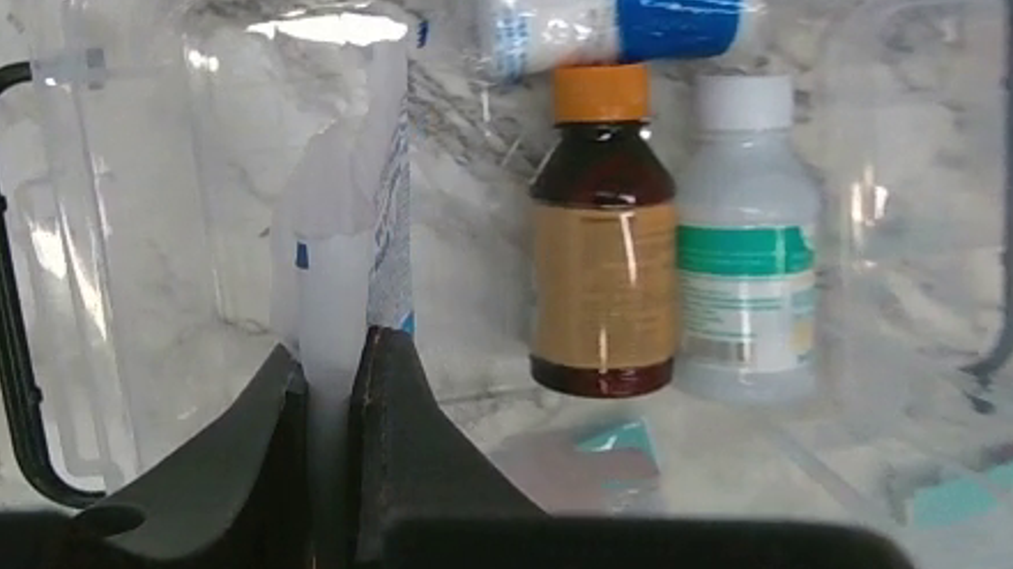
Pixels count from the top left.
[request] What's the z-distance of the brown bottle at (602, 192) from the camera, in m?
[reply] 0.261 metres
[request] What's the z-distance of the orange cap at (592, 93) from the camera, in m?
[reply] 0.264 metres
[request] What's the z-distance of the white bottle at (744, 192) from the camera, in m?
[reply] 0.266 metres
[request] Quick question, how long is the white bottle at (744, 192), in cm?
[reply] 9.7 centimetres
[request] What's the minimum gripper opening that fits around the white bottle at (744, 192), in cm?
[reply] 3.9 centimetres
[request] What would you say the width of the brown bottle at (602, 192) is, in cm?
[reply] 4.1 centimetres
